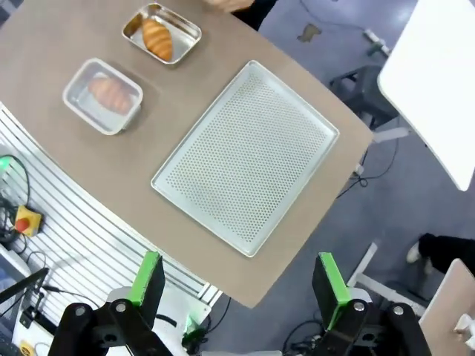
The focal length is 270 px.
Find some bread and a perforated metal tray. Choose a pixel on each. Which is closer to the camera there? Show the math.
Bread: pixel (157, 36), depth ≈ 56.8 cm
Perforated metal tray: pixel (240, 168), depth ≈ 64.7 cm
Depths: 56.8 < 64.7
Answer: bread
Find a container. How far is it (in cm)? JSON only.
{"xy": [105, 116], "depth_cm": 59.4}
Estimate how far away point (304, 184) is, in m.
0.666
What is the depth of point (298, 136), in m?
0.670
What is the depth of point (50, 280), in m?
0.689
